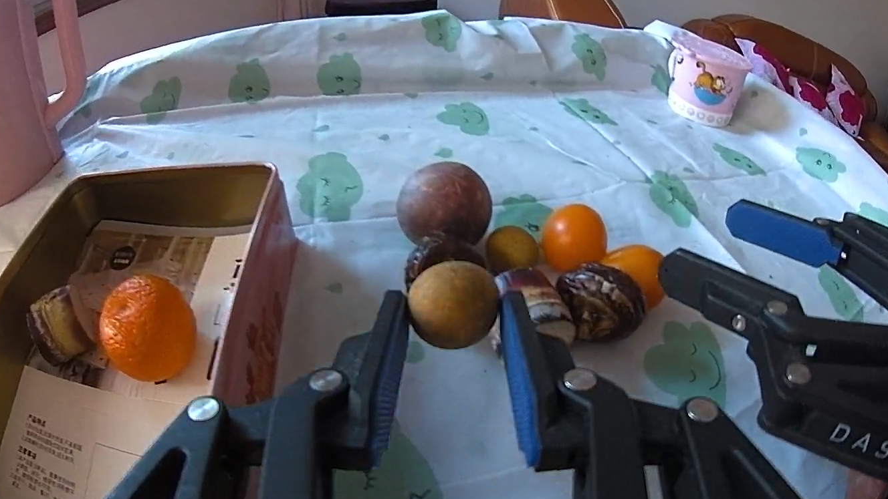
Query: From which side should air be blown at the orange @ 147,320 to move it away from the photo's middle, left or right? Format: JSON
Result: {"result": "right"}
Query: Is the orange @ 147,320 the wrong answer to 'which is more to the right in this image, the orange @ 147,320 or the big brown round fruit @ 444,199?'
Format: JSON
Result: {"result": "yes"}
